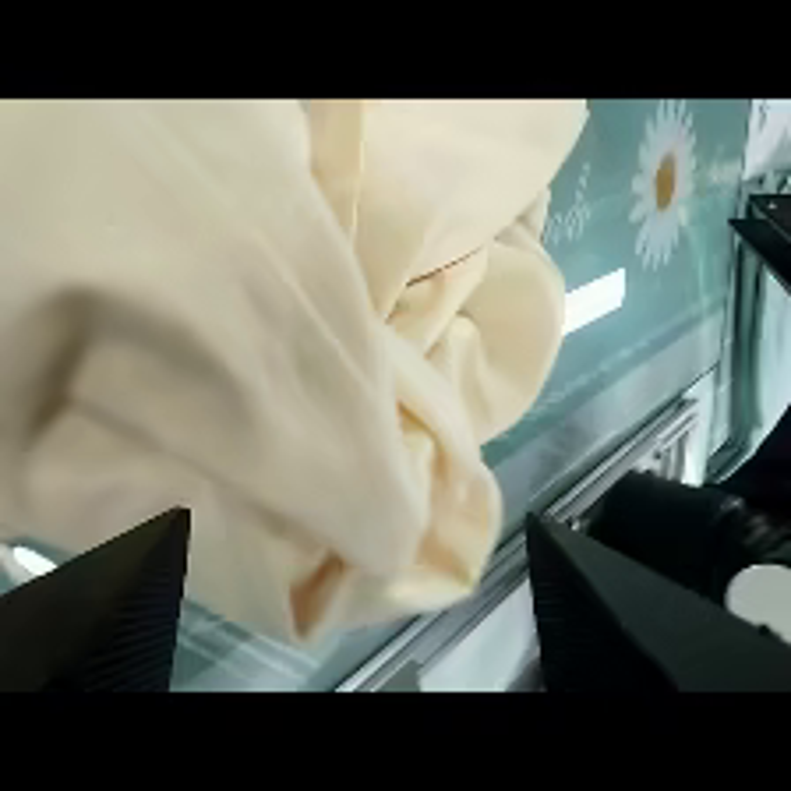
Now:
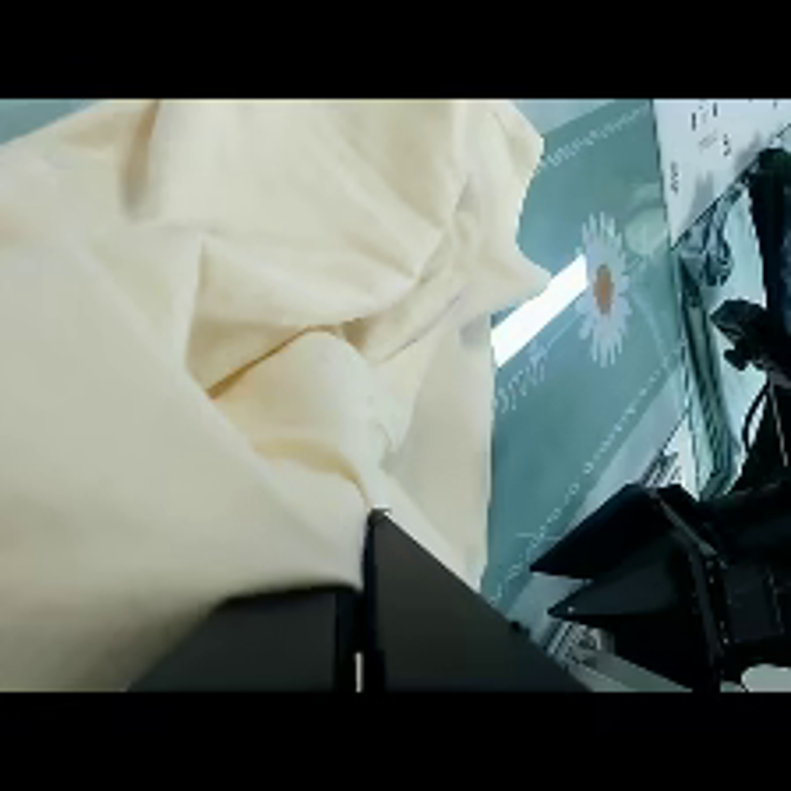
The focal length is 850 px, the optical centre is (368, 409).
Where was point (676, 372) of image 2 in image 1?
[714, 318]
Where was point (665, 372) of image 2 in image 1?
[703, 314]
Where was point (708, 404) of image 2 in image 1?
[738, 367]
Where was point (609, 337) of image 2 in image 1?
[659, 237]
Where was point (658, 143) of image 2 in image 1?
out of view
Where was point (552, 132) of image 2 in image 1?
out of view
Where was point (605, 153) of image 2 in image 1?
out of view
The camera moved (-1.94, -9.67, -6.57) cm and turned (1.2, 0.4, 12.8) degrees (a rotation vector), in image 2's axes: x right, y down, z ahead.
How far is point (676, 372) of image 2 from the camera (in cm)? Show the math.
In image 1: (714, 318)
Lens distortion: small
Without the rotation = (714, 318) rotated by (-1.2, -0.4, -12.8) degrees = (680, 263)
Disparity in y = 263 - 372 = -109 px
Pixels from centre = 263 - 409 = -146 px
Depth = (focal length * move down - pixels from centre * move ahead) / disparity = (850 * (-9.67) - (-146) * (-6.57)) / (-109) = (-8219.5 - 959.22) / (-109) = -9178.72 / (-109) = 84.2 cm
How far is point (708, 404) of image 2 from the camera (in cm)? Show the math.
In image 1: (738, 367)
Lens distortion: small
Without the rotation = (738, 367) rotated by (-1.2, -0.4, -12.8) degrees = (714, 305)
Disparity in y = 305 - 404 = -99 px
Pixels from centre = 305 - 409 = -104 px
Depth = (focal length * move down - pixels from centre * move ahead) / disparity = (850 * (-9.67) - (-104) * (-6.57)) / (-99) = (-8219.5 - 683.28) / (-99) = -8902.78 / (-99) = 89.9 cm
